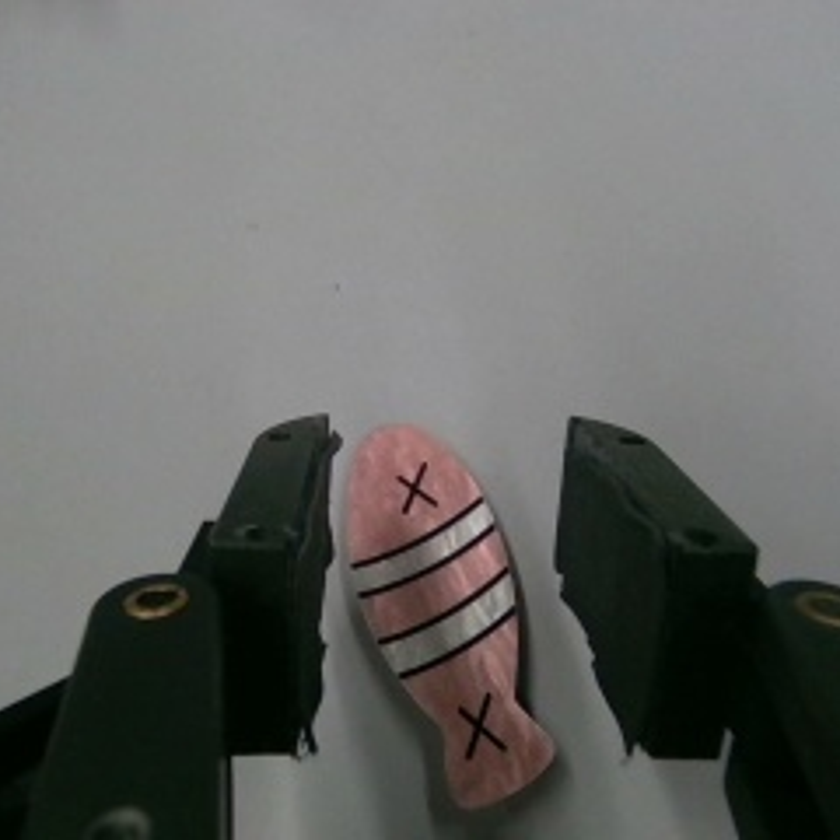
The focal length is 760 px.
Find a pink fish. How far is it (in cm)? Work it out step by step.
Pixel: (428, 565)
Edge pixels: (378, 430), (513, 791)
Size in the image = sqrt((513 - 378)**2 + (791 - 430)**2) = 385 px
Physical size ~ 5.0 cm
Distance from the camera = focal length * physical size / size in the image = 760 * 5.0 / 385 = 9.9 cm
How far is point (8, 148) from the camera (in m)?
0.157
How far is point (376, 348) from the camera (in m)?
0.135
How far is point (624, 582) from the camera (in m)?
0.074
